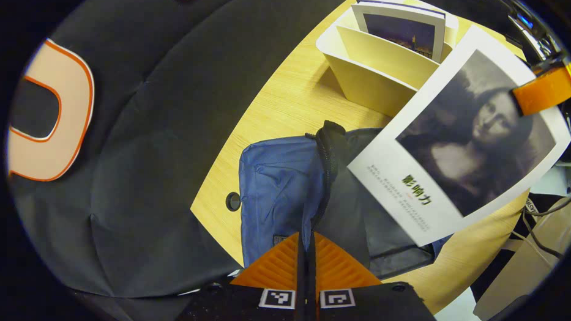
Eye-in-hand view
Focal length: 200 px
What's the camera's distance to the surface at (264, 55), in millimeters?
It's 463 mm away.
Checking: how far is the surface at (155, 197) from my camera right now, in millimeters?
About 404 mm.
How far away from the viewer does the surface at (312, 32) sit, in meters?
Approximately 0.524 m.
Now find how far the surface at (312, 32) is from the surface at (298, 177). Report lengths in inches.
22.0 in or so.
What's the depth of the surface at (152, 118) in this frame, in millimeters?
Looks like 312 mm.
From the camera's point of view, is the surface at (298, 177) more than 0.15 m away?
Yes
